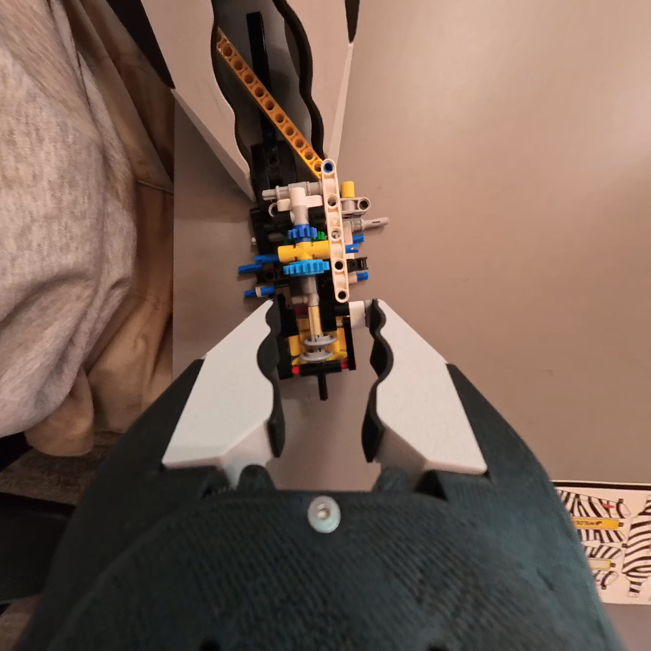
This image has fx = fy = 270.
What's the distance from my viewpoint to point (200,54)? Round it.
About 11 cm.
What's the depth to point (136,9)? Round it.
About 10 cm.
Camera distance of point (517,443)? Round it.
About 7 cm.
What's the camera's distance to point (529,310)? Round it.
About 19 cm.
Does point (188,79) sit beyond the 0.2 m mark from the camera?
No.
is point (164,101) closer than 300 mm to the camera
Yes.
